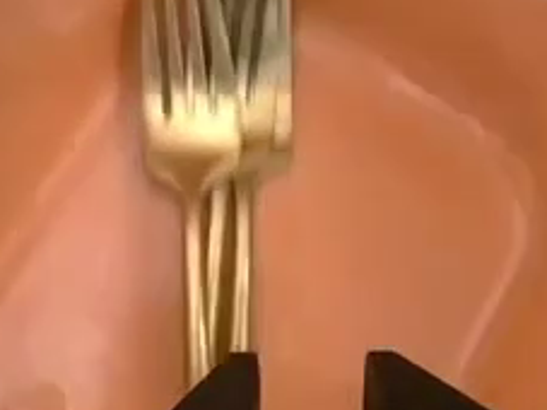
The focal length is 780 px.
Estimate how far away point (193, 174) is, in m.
0.18
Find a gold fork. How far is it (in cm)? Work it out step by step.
Location: (189, 78)
Edge pixels: (156, 174), (235, 166)
Size in the image = √((235 - 156)² + (174 - 166)²) = 79 px
True size ≈ 1.9 cm
Distance = focal length · true size / size in the image = 780 · 1.9 / 79 = 18.8 cm
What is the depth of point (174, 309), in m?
0.19
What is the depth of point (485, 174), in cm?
20.1
